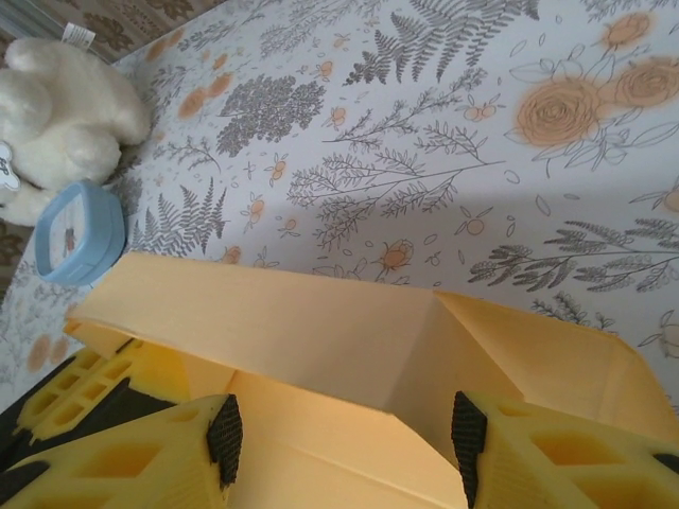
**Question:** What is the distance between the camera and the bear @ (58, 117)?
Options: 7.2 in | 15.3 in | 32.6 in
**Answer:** 15.3 in

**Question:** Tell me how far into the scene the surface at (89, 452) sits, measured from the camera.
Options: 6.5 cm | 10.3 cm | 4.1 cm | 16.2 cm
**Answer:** 6.5 cm

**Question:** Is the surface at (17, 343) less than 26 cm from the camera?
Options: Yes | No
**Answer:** No

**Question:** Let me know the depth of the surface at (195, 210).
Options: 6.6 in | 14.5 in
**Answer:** 14.5 in

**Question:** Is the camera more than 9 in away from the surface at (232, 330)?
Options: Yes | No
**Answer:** No

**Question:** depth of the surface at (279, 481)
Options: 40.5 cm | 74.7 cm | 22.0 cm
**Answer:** 22.0 cm

